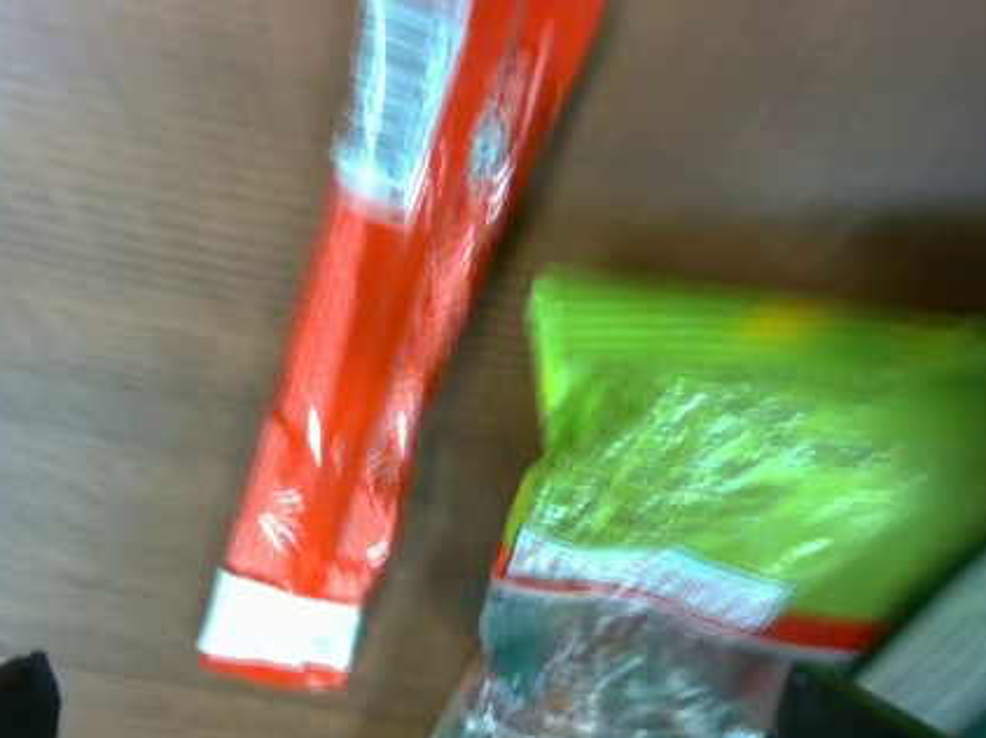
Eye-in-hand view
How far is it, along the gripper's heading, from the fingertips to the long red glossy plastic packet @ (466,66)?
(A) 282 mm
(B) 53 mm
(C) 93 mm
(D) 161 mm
B

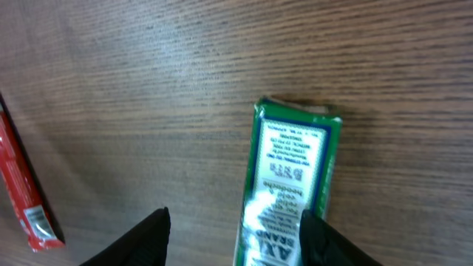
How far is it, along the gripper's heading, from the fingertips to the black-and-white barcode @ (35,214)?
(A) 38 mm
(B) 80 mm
B

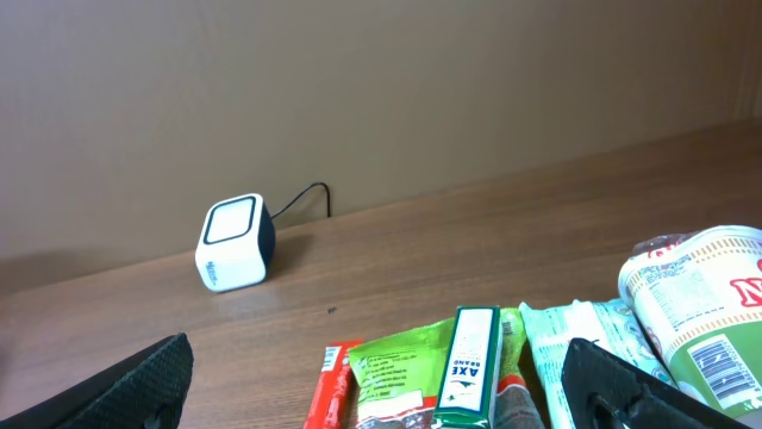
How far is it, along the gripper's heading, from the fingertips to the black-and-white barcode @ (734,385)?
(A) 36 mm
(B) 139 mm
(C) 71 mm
C

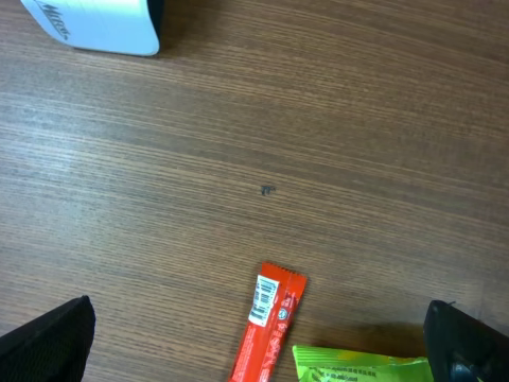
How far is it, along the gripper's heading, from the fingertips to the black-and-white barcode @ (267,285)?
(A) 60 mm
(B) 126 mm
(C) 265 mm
B

